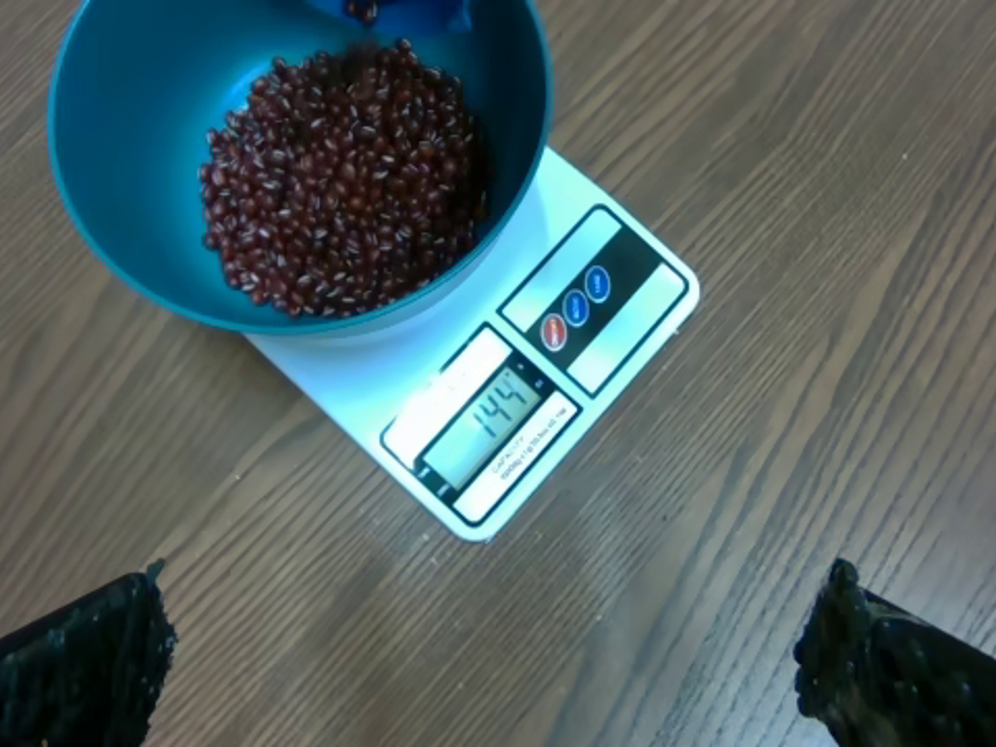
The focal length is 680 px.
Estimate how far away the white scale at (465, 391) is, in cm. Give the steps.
True size ≈ 15.1 cm
Edges: (361, 447), (603, 193)
Size in the image = √((603 − 361)² + (447 − 193)²) = 351 px
Distance = focal length × true size ÷ size in the image = 680 × 15.1 ÷ 351 = 29.3 cm
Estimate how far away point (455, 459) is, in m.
0.278
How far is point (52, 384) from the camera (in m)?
0.306
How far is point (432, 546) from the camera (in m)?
0.288
